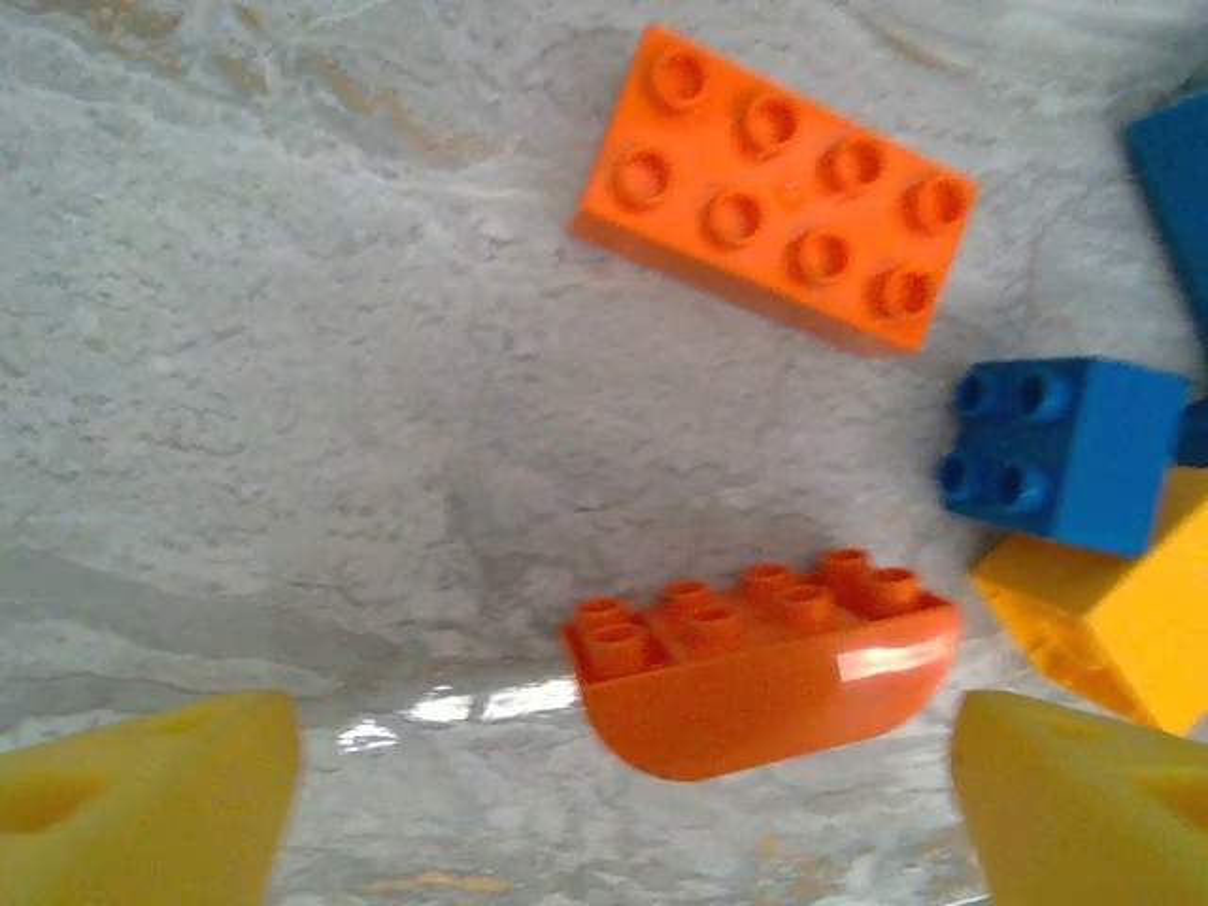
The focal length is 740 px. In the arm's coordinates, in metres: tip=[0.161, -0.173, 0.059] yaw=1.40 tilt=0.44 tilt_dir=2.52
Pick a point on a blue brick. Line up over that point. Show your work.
Blue brick: pixel (1063, 452)
Going straight down, the gripper lands at: (601, 686)
Error right in the image ≈ 0.078 m
Error up in the image ≈ 0.034 m
Image right, in the arm's axes = (cos(yaw), sin(yaw)) = (cos(1.40), sin(1.40)) = (0.170, 0.985)
Image up, in the arm's axes = (-sin(yaw), cos(yaw)) = (-0.985, 0.170)
Move = error right · image right + error up · image up = 0.078 · (0.170, 0.985) + 0.034 · (-0.985, 0.170) = (-0.020, 0.083) m
New position = tip + move = (0.161, -0.173) + (-0.020, 0.083) = (0.141, -0.090) m
Distance to move = √((-0.020)² + 0.083²) = 0.085 m
Lined up before the move (within 0.02 m)? 0.085 ≥ 0.02, so no
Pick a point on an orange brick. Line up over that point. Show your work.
Orange brick: pixel (731, 184)
Going straight down, the gripper lands at: (601, 686)
Error right in the image ≈ 0.023 m
Error up in the image ≈ 0.077 m
Image right, in the arm's axes = (cos(yaw), sin(yaw)) = (cos(1.40), sin(1.40)) = (0.170, 0.985)
Image up, in the arm's axes = (-sin(yaw), cos(yaw)) = (-0.985, 0.170)
Move = error right · image right + error up · image up = 0.023 · (0.170, 0.985) + 0.077 · (-0.985, 0.170) = (-0.072, 0.036) m
New position = tip + move = (0.161, -0.173) + (-0.072, 0.036) = (0.089, -0.137) m
Distance to move = √((-0.072)² + 0.036²) = 0.080 m
Lined up before the move (within 0.02 m)? 0.080 ≥ 0.02, so no
